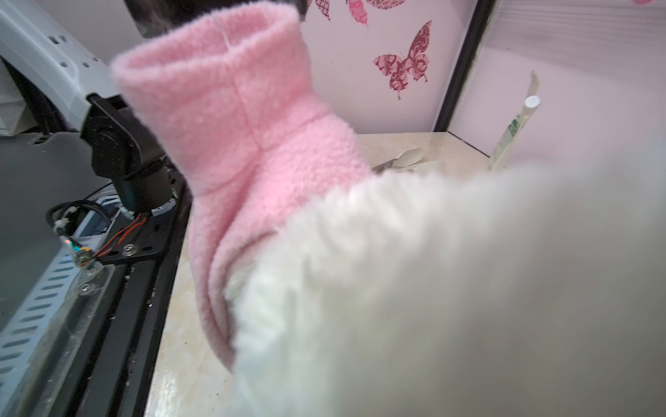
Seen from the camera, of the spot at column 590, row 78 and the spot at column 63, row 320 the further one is the spot at column 590, row 78.
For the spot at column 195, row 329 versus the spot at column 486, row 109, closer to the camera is the spot at column 195, row 329.
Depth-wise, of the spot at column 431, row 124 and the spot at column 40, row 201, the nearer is the spot at column 40, row 201.
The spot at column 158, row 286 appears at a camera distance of 27.1 centimeters.
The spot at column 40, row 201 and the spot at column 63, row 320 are 23.4 centimeters apart.
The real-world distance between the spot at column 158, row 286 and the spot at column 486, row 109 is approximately 83.0 centimeters.
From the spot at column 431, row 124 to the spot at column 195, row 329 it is 83.0 centimeters.
